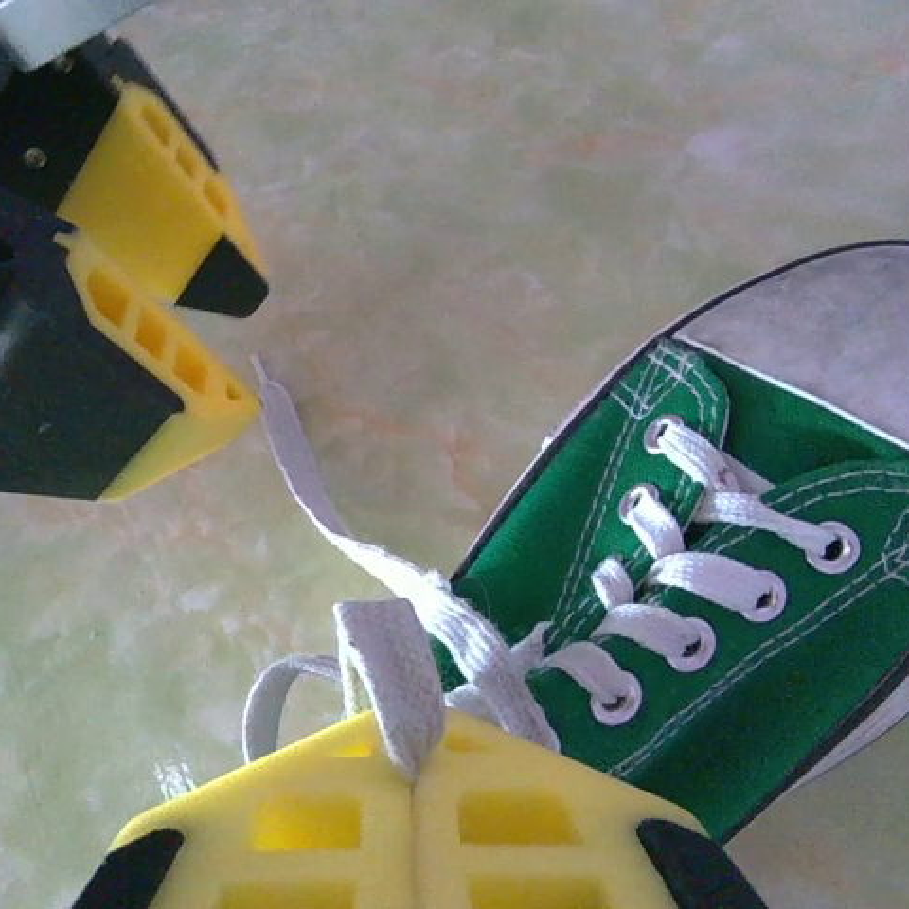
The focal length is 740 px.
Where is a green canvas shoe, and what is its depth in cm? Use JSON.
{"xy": [733, 572], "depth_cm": 13.2}
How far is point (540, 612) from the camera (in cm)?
16.0
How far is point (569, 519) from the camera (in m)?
0.167
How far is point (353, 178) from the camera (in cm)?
28.6
